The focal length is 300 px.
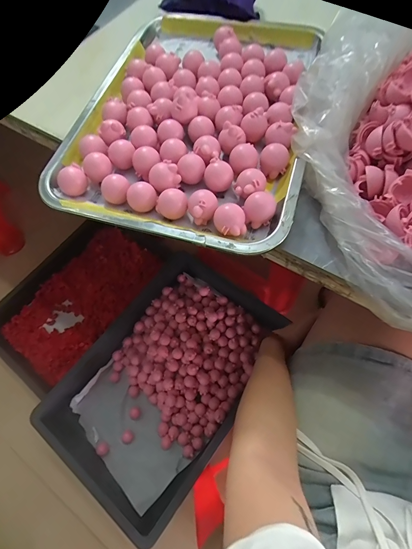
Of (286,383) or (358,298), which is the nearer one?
(358,298)

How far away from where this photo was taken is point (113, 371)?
2.803 ft

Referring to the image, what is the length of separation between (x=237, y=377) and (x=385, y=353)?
1.564 feet

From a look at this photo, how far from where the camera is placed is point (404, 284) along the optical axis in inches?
9.19

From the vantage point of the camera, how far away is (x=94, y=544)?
2.610 ft

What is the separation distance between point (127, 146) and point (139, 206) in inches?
2.93

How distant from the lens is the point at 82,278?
41.86 inches

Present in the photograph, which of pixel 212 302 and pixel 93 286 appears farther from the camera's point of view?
pixel 93 286

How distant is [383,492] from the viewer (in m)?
0.303

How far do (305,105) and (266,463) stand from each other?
1.129ft

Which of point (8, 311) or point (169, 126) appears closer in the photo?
point (169, 126)

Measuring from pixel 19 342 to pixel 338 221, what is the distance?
109.4 cm

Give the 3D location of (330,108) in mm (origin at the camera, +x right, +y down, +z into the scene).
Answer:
(117, -156, 278)

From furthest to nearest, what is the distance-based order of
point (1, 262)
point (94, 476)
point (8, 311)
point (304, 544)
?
point (1, 262), point (8, 311), point (94, 476), point (304, 544)

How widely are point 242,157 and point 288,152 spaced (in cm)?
4.7

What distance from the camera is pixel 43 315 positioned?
105.9 cm

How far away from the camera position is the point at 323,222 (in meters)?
0.276

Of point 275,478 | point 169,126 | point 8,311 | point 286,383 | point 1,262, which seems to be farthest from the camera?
point 1,262

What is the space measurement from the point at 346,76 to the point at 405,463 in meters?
0.415

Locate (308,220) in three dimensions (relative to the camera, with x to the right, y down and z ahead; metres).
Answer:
(0.101, -0.053, 0.293)

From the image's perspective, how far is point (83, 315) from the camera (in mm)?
1041

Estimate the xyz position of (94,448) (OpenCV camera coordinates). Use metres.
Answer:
(-0.288, 0.449, 0.764)

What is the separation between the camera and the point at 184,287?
35.77 inches
